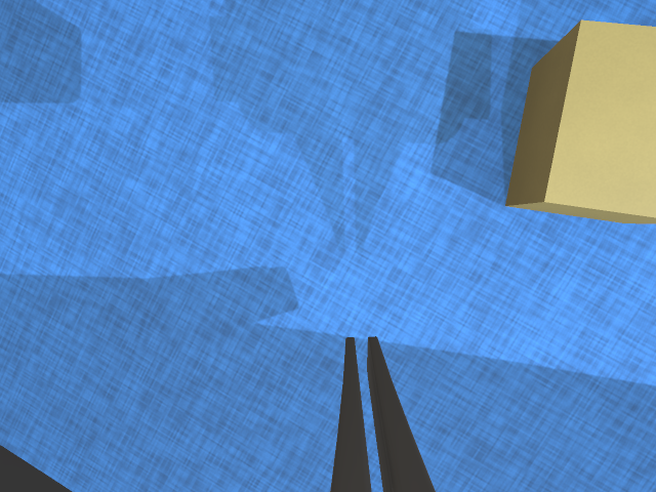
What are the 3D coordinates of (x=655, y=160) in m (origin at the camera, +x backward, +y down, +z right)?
(-0.116, -0.026, 0.100)

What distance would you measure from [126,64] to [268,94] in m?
0.068

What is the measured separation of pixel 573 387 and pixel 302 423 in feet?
0.384

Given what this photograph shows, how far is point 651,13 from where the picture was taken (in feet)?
0.480

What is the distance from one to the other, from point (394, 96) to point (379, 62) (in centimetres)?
1.6

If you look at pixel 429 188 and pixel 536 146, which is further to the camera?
pixel 429 188

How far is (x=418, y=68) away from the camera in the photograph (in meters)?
0.158

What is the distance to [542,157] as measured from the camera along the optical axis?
128 millimetres

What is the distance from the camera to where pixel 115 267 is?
0.594 feet

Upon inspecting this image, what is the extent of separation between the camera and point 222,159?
17.1 centimetres

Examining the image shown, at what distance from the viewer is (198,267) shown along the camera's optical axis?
17.6 centimetres

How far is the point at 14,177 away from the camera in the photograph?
0.605 ft

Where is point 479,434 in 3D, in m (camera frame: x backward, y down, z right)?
(-0.165, 0.081, 0.065)

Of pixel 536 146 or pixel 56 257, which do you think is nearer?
pixel 536 146

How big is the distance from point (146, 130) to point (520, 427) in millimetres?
211

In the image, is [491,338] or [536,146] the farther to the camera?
[491,338]

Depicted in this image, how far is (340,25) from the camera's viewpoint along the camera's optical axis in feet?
0.527

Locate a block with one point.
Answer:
[590,127]
